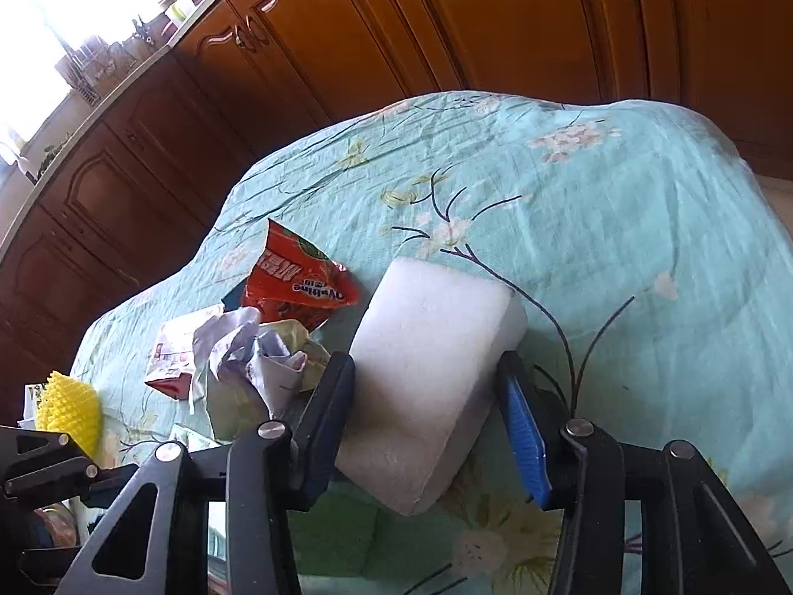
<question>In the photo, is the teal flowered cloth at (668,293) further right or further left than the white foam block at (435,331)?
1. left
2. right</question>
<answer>2</answer>
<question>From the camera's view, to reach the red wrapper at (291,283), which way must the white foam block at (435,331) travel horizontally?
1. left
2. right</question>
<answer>1</answer>
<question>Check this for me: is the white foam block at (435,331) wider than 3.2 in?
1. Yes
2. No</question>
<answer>2</answer>
